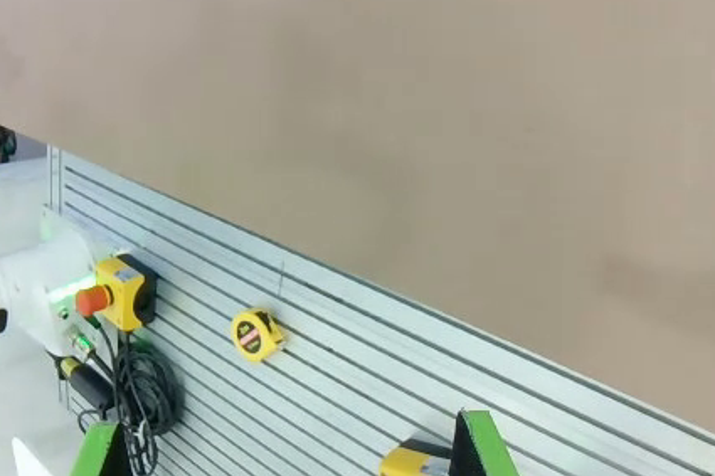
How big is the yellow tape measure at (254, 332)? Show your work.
Actual span ≈ 5.5 cm
Edges: (242, 313), (268, 354)
Span in the image = sqrt((268 - 242)^2 + (354 - 313)^2) = 49 px
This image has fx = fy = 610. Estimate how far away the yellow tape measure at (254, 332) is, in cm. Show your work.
Distance = focal length * actual span / span in the image = 610 * 5.5 / 49 = 68.5 cm
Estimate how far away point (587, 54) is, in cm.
28.3
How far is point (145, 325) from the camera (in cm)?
83.9
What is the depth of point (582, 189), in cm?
30.3
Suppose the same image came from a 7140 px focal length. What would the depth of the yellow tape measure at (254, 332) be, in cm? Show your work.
Distance = focal length * actual span / span in the image = 7140 * 5.5 / 49 = 801.4 cm
